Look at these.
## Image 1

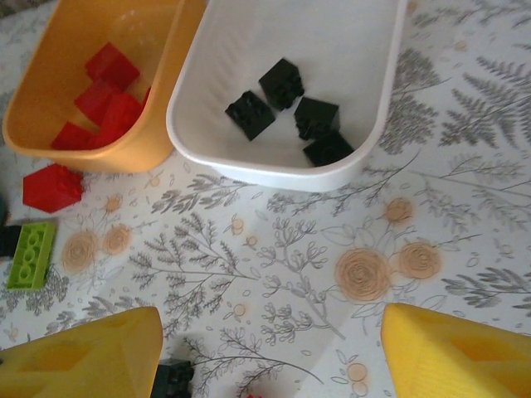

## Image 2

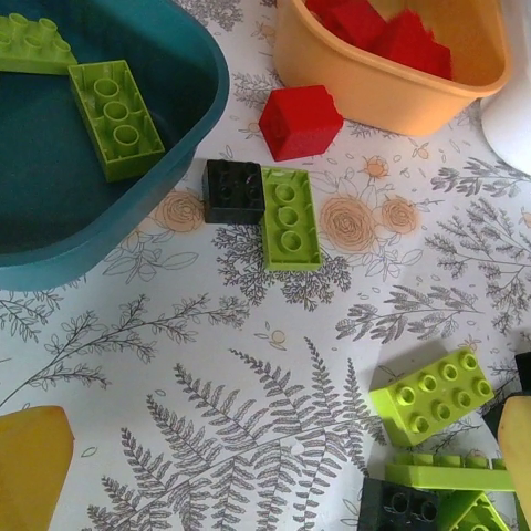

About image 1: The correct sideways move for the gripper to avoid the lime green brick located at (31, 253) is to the right.
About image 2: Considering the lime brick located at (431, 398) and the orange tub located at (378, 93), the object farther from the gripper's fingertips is the orange tub.
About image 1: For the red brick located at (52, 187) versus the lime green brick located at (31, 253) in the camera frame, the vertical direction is up.
